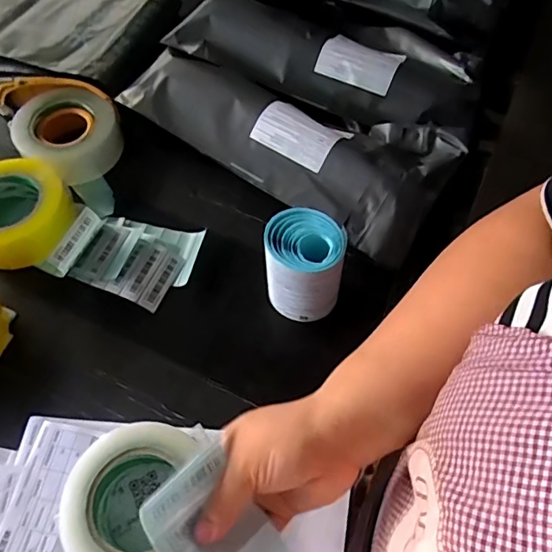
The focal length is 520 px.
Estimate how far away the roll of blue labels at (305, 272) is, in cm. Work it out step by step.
Opposite edges: (303, 207), (303, 322)
Physical size ~ 11.6 cm
Size in the image = 322 - 207 = 115 px
Depth = focal length * physical size / size in the image = 520 * 11.6 / 115 = 52.5 cm
